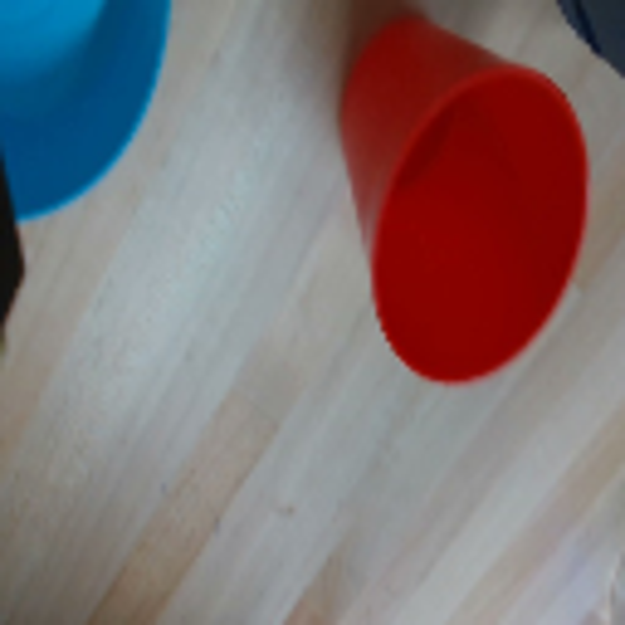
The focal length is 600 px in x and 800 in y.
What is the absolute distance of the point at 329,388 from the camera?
300 mm

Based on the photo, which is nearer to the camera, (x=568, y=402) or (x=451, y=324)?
(x=451, y=324)

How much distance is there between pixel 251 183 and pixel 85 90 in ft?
0.227

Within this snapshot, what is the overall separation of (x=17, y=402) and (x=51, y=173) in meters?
0.099

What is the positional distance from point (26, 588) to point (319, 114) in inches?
9.05

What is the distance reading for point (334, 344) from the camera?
11.45 inches

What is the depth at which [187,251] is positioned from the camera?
258mm

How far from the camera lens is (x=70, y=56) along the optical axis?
8.73 inches

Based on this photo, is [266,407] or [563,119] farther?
[266,407]

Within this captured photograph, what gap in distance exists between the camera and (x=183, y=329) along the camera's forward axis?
0.272 meters

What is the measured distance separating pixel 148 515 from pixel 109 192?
0.431 ft

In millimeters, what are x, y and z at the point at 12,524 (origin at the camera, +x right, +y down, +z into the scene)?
(-144, 77, 292)

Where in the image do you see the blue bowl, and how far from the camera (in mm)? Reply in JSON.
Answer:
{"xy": [75, 100], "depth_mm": 218}

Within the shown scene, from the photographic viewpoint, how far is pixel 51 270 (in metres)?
0.248

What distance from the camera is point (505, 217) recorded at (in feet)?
0.756

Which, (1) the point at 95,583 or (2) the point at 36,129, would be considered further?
(1) the point at 95,583

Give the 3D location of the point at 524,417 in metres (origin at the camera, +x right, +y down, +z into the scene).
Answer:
(0.119, 0.045, 0.343)

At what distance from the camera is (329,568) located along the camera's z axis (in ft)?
1.155
